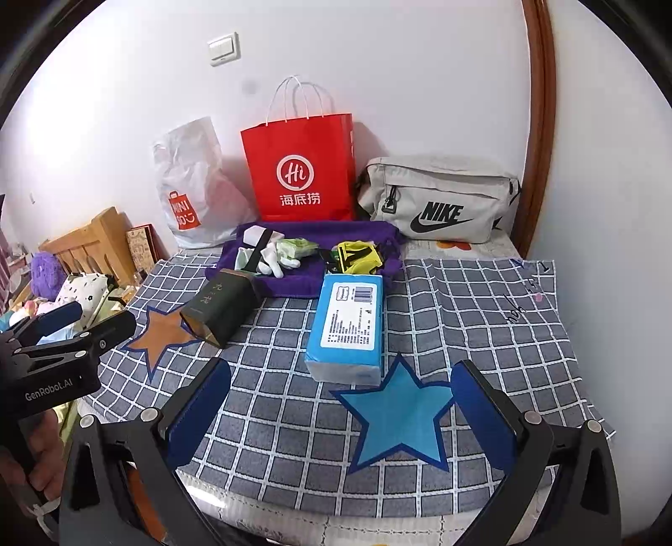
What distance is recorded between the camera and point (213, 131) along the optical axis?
45.6 cm

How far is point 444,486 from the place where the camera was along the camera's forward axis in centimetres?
20.4

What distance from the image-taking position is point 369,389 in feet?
1.02

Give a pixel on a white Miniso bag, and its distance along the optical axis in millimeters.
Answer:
[188, 192], 478 millimeters

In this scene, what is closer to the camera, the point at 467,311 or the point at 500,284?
the point at 467,311

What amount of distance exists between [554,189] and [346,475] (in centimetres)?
74.0

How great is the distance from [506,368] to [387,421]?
0.19 meters

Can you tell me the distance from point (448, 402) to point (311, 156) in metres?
0.51

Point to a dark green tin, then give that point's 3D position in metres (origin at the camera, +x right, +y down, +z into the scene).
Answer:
[219, 306], at (-0.186, 0.031, 0.361)

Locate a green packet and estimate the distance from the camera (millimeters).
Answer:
(297, 247), 487 millimeters

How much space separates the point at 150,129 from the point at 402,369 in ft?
3.12

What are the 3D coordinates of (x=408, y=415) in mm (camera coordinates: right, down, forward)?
(80, 154, 274)

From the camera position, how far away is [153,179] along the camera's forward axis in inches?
26.24

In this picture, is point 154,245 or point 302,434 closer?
point 302,434

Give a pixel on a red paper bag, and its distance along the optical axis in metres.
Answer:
[302,168], 0.514 metres

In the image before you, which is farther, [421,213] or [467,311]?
[421,213]

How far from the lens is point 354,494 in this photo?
20.8 centimetres

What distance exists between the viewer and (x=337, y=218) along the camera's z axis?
58.6cm

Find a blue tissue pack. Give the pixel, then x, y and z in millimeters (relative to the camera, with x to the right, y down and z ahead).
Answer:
[347,328], at (8, 53, 320)

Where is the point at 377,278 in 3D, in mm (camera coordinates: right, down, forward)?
(54, -11, 385)

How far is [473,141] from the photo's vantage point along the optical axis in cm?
52.0

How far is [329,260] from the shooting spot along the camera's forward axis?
485 millimetres

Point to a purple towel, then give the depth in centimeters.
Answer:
[302,281], 43.0 centimeters
